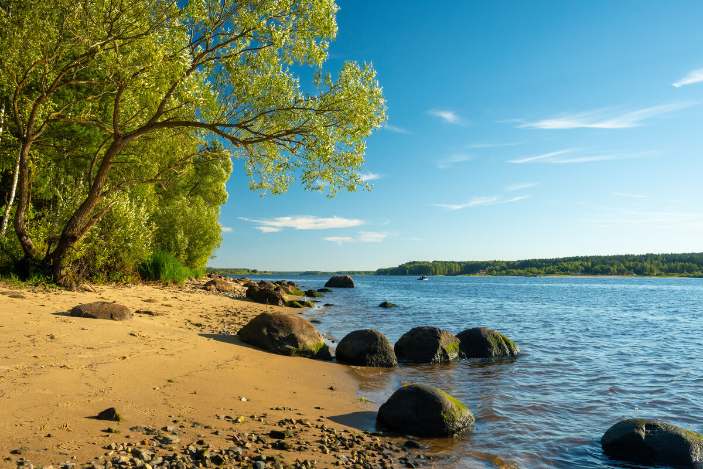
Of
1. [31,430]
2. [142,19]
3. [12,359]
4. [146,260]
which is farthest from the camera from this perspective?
[146,260]

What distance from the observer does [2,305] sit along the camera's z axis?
975 centimetres

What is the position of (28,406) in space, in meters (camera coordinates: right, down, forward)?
(-4.22, 2.25, 4.98)

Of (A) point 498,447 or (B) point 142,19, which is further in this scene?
(B) point 142,19

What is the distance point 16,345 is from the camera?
23.3ft

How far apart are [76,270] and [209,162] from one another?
87.1 ft

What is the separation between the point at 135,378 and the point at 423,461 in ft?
16.5

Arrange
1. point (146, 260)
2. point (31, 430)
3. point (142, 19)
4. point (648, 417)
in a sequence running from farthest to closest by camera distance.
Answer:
point (146, 260) > point (142, 19) > point (648, 417) > point (31, 430)

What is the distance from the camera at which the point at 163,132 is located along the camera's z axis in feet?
57.7

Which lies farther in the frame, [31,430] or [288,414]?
[288,414]

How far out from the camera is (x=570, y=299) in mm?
46594

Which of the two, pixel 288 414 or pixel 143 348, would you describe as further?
pixel 143 348

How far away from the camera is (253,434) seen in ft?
17.9

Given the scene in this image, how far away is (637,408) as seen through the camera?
343 inches

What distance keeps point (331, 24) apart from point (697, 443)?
14.3 m

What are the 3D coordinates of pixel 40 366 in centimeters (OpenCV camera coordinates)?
(-514, 218, 628)

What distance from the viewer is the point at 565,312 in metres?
31.0

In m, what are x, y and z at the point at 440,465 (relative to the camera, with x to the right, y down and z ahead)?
(1.32, 3.40, 5.62)

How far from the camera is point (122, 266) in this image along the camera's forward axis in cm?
1869

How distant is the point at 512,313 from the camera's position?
29953 mm

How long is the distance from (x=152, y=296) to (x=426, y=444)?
46.0 ft

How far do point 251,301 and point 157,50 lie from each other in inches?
667

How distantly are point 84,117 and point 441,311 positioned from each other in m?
25.6
